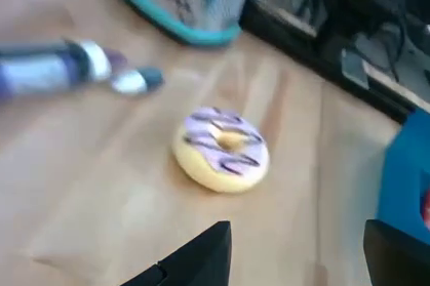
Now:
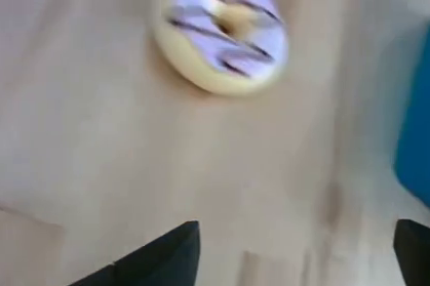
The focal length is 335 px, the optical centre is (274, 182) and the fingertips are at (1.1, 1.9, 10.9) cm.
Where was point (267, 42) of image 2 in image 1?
[254, 153]
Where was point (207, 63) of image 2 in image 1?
[211, 166]
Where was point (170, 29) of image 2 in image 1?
[185, 145]
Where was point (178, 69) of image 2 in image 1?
[190, 174]
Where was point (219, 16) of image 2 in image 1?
[218, 139]
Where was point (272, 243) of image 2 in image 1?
out of view
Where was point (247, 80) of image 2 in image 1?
[241, 178]
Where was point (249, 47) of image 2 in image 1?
[242, 157]
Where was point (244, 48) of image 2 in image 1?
[238, 157]
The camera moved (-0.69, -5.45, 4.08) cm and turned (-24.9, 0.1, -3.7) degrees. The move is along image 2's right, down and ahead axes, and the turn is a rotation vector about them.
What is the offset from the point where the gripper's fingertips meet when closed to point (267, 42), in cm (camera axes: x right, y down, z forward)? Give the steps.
Match in image 1: (254, 153)
Lens distortion: small
With the camera's turn undone = (254, 153) rotated by (24.9, -0.1, 3.7) degrees = (258, -12)
Shift in y = -12 - 42 = -54 px
Pixels from centre = -12 - 182 = -194 px
Depth = (focal length * move down - pixels from centre * move ahead) / shift = (335 * (-5.45) - (-194) * 4.08) / (-54) = (-1825.75 - (-791.52)) / (-54) = -1034.23 / (-54) = 19.2 cm
Right of the camera = (x - centre x) * depth / focal length = (267 - 274) * 19.2 / 335 = -0.4 cm
Down from the camera = (y - centre y) * depth / focal length = (42 - 182) * 19.2 / 335 = -8.0 cm
Offset = (right, down, depth) - fingertips = (-0.4, -8.0, 19.2) - (1.1, 1.9, 10.9) = (-1.5, -9.9, 8.3) cm
If I closed now, would that point be between the fingertips? no
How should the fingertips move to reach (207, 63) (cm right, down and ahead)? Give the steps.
Match in image 1: (211, 166)
Lens distortion: small
With the camera's turn undone = (211, 166) rotated by (24.9, -0.1, 3.7) degrees = (209, 2)
Shift in y = 2 - 63 = -61 px
Pixels from centre = 2 - 182 = -180 px
Depth = (focal length * move down - pixels from centre * move ahead) / shift = (335 * (-5.45) - (-180) * 4.08) / (-61) = (-1825.75 - (-734.4)) / (-61) = -1091.35 / (-61) = 17.9 cm
Right of the camera = (x - centre x) * depth / focal length = (207 - 274) * 17.9 / 335 = -3.6 cm
Down from the camera = (y - centre y) * depth / focal length = (63 - 182) * 17.9 / 335 = -6.4 cm
Offset = (right, down, depth) - fingertips = (-3.6, -6.4, 17.9) - (1.1, 1.9, 10.9) = (-4.7, -8.3, 7.0) cm
If I closed now, would that point be between the fingertips? no
